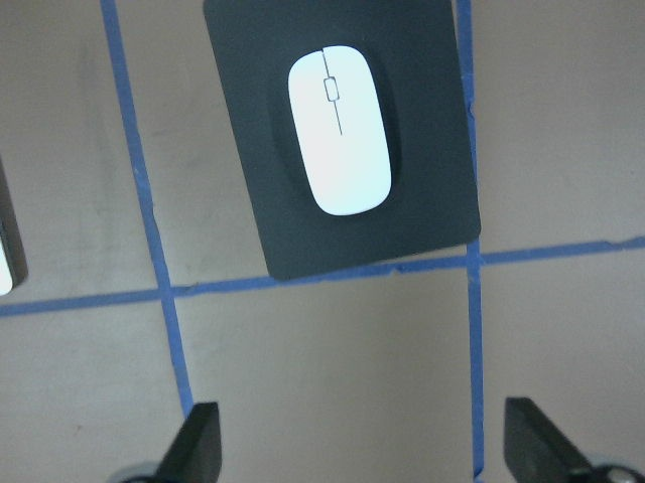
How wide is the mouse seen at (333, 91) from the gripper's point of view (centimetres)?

~5.8 cm.

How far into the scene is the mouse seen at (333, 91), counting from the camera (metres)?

~0.311 m.

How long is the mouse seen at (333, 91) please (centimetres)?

~11.3 cm.

